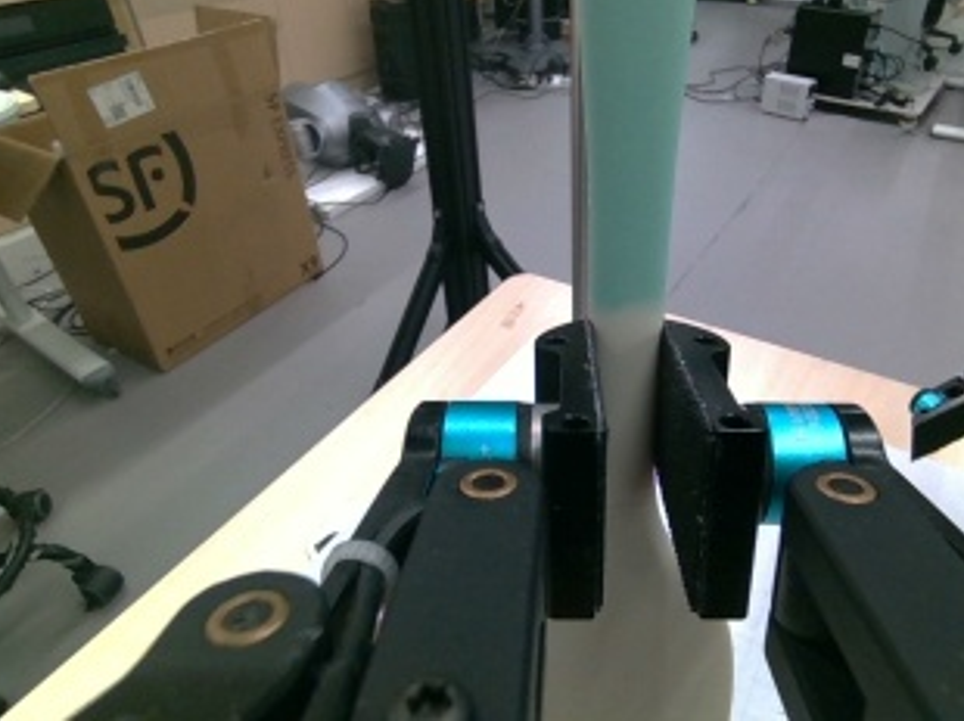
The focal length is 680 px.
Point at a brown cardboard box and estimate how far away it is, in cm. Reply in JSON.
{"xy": [150, 178], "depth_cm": 138.6}
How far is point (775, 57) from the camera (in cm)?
350.0
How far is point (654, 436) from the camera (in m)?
0.09
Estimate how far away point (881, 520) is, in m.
0.06
